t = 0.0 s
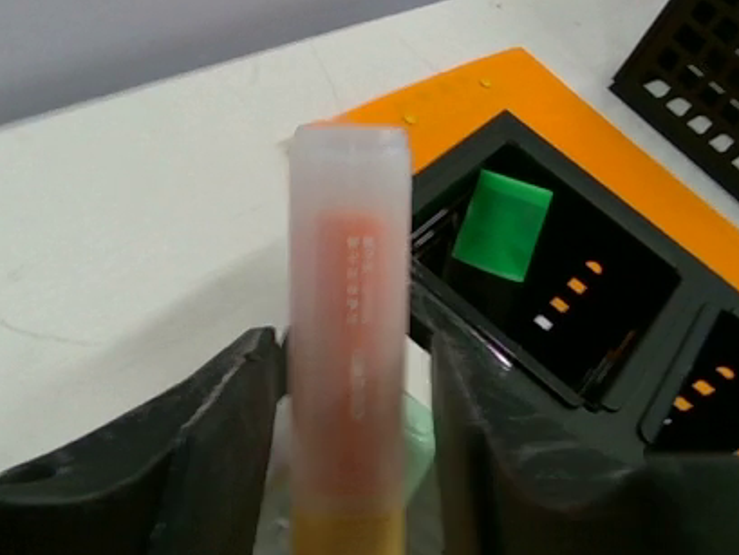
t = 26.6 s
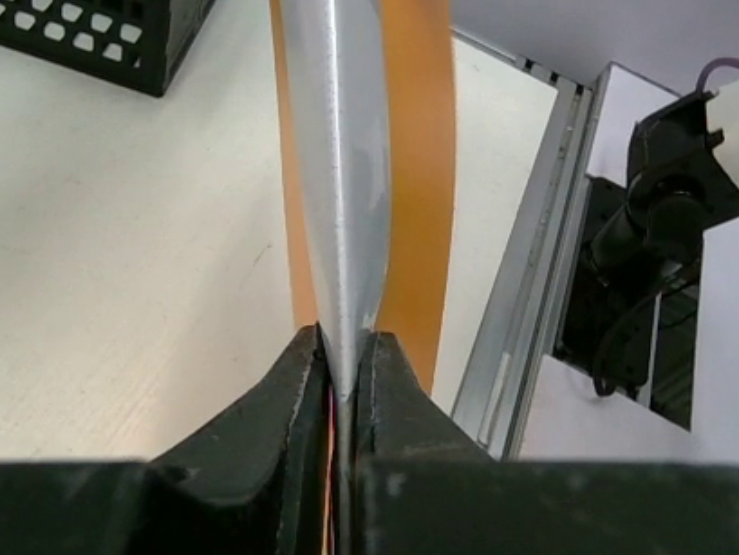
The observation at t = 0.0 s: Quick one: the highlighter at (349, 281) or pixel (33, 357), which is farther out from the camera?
Pixel (33, 357).
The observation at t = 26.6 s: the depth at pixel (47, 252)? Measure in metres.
0.430 m.
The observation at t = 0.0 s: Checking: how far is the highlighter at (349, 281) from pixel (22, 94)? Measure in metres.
0.302 m.
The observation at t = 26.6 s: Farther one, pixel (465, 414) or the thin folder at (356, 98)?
Pixel (465, 414).
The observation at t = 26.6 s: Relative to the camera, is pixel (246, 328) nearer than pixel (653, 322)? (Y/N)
Y.
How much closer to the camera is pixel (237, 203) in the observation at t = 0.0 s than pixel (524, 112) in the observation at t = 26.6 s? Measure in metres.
0.288 m.
